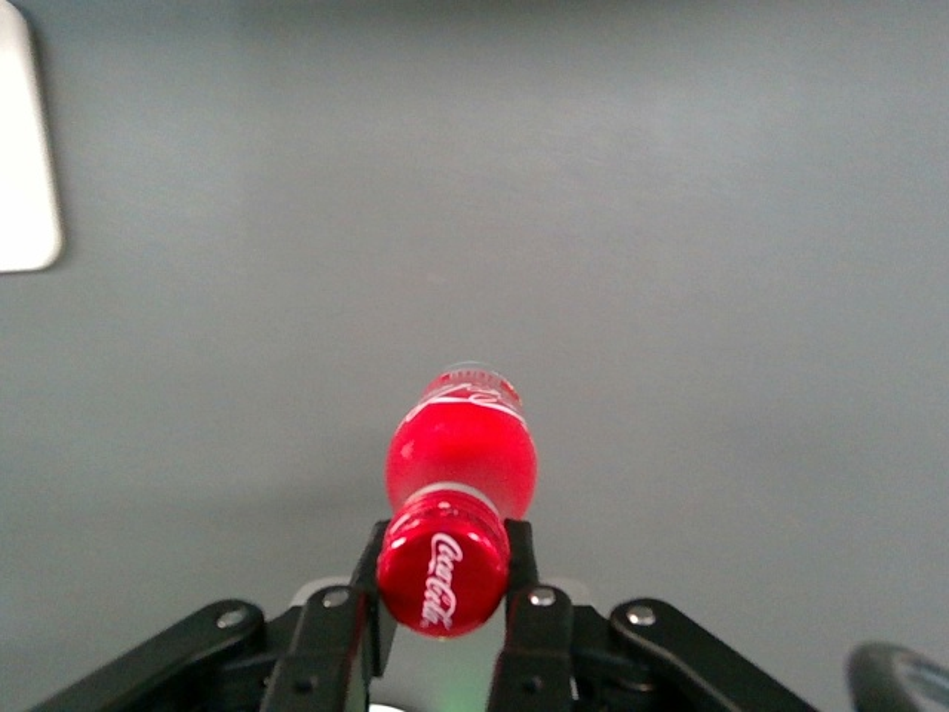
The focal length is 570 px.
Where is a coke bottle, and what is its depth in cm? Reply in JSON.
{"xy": [463, 459], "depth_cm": 16.3}
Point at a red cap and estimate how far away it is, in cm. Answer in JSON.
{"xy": [447, 549], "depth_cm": 11.6}
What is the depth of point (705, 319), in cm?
55.6
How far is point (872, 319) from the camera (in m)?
0.550
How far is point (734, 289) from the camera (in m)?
0.551
